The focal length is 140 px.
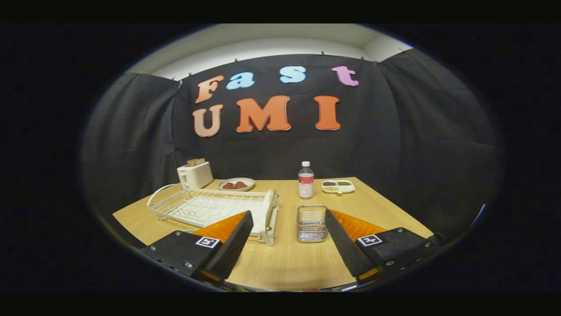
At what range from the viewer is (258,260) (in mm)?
238

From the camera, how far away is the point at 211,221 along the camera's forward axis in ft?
1.209

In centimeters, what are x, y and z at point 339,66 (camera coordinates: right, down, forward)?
(37.8, -73.6, 68.4)

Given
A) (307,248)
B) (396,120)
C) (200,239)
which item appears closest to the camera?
(200,239)

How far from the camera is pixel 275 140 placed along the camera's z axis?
82.3 centimetres

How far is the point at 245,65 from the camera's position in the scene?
2.438 feet

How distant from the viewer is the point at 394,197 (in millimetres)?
772

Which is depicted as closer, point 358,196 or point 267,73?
point 358,196

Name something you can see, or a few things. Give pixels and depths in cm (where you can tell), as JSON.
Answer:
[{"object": "dish rack", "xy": [210, 206], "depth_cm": 48.1}, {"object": "basket", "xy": [312, 223], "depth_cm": 34.2}, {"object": "cream toaster", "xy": [195, 174], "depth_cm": 66.0}, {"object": "clear bottle", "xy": [306, 179]}]

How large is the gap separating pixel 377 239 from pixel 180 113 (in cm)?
124.0

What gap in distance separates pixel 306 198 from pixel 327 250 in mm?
295

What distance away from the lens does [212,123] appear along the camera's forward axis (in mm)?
842

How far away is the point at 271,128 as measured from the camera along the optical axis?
0.810m

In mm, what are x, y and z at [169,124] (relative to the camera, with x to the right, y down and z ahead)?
(-893, -351, 828)

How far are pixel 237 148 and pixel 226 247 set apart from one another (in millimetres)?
842

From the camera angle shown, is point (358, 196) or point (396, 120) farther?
point (396, 120)

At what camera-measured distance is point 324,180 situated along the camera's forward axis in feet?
2.656

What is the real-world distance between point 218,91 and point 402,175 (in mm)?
1401
